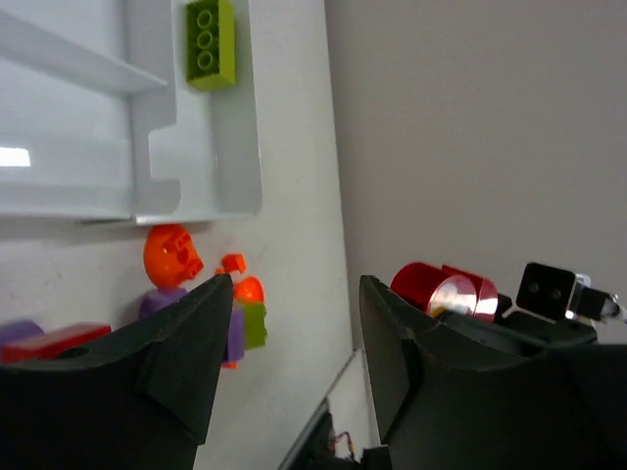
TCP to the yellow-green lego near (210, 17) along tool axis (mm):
240
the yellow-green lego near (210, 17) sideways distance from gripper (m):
left 0.075
